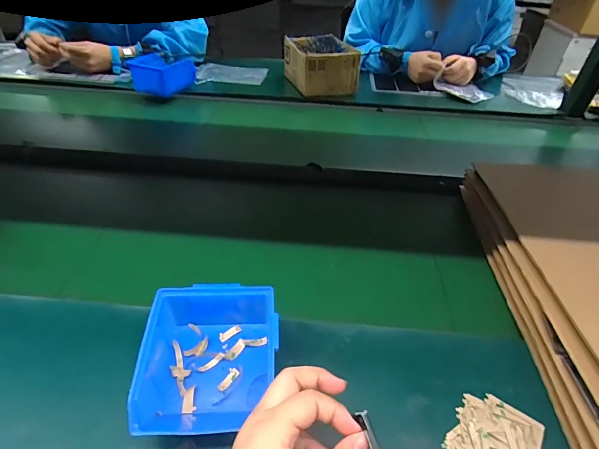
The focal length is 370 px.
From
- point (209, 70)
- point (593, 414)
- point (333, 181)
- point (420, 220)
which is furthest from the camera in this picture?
point (209, 70)

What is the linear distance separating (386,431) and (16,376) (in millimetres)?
393

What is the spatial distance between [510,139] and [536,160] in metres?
0.087

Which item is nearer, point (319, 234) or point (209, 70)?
point (319, 234)

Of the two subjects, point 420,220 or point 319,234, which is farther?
point 319,234

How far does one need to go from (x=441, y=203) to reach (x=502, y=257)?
187 mm

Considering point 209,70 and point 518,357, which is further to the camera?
point 209,70

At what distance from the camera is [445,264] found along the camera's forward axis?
1.786 feet

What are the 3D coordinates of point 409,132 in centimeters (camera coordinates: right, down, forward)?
(25.8, -21.5, 86.8)

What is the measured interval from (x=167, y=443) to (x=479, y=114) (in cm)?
98.6

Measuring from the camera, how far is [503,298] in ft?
1.605

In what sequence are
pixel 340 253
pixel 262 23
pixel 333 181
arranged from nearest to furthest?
pixel 340 253 → pixel 333 181 → pixel 262 23

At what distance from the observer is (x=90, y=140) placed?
1080mm

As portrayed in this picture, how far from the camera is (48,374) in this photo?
0.407 meters

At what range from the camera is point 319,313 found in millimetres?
495

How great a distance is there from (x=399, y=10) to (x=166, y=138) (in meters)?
0.769

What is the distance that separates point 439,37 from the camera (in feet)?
3.816

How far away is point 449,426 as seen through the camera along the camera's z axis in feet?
1.186

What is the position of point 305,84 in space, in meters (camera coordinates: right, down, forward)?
(0.016, -0.350, 0.926)

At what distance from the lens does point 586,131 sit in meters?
0.992

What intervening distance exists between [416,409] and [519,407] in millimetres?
104

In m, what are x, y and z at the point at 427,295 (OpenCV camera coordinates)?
(0.172, 0.096, 0.501)

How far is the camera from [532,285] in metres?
0.450
